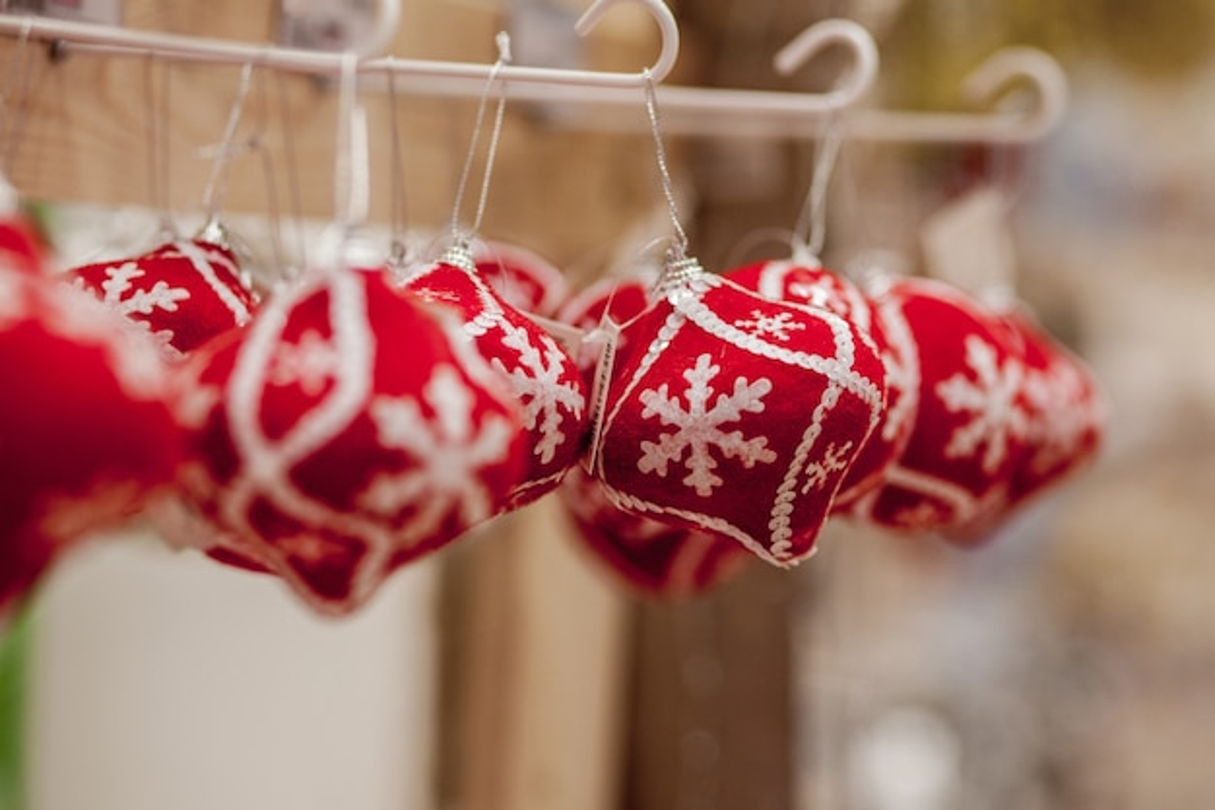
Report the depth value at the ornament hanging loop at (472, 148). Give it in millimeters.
Close to 538 millimeters.
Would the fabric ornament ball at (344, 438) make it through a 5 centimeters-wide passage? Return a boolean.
false
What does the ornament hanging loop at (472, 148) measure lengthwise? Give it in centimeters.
I make the ornament hanging loop at (472, 148) about 6.0 centimeters.
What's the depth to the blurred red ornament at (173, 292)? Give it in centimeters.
Looks like 50.9 centimeters.
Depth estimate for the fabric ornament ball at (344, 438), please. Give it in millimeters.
Roughly 425 millimeters from the viewpoint.
